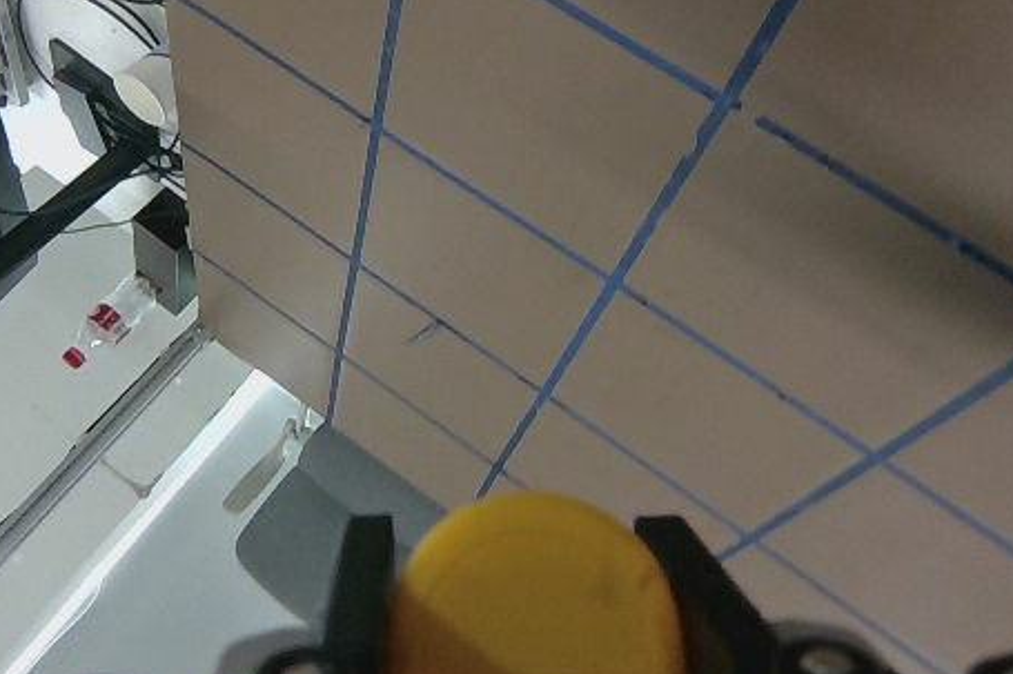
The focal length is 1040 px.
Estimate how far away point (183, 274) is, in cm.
148.9
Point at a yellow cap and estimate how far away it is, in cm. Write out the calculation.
Pixel: (533, 628)
Edges: (392, 616), (675, 616)
Size in pixels = 675 - 392 = 283 px
Actual size ≈ 3.6 cm
Depth = focal length * actual size / size in pixels = 1040 * 3.6 / 283 = 13.2 cm
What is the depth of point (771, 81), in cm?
61.1
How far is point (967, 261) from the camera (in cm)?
62.1
